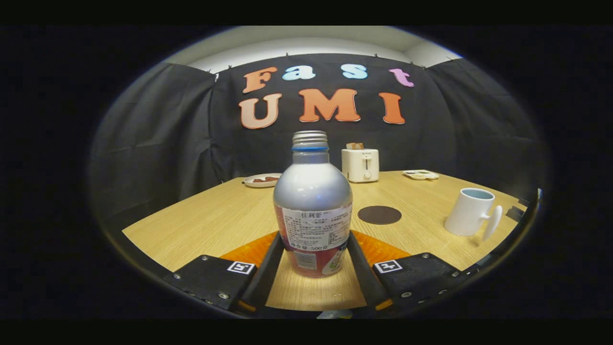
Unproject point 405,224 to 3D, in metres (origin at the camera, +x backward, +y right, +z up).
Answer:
(-0.215, 0.160, -0.086)

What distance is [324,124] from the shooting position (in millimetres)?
754

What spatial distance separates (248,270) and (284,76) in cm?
95.1

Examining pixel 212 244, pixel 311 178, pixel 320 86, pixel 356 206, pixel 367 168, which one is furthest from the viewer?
pixel 320 86

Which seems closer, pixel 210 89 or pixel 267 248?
pixel 267 248

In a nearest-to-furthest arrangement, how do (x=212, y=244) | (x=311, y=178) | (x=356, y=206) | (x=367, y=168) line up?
(x=311, y=178) < (x=212, y=244) < (x=356, y=206) < (x=367, y=168)

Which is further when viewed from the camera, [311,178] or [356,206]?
[356,206]

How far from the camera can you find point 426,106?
0.63 m

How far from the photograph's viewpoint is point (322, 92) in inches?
27.55

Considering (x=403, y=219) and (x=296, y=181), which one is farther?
(x=403, y=219)

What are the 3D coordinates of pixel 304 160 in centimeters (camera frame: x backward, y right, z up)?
(-10.9, -0.4, 1.5)

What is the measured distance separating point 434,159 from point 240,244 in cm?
102.2

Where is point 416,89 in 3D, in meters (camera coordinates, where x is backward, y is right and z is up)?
(-0.610, 0.637, 0.611)

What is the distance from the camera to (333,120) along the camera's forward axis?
742mm

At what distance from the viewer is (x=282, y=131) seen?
0.79 metres

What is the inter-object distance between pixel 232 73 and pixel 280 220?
3.687 ft

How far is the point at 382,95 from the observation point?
2.168ft

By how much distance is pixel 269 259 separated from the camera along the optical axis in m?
0.09

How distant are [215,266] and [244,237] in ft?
0.53

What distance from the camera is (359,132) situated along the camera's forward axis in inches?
29.16

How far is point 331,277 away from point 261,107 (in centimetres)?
89.8

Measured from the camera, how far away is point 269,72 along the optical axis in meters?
0.69

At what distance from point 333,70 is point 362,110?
31.6cm
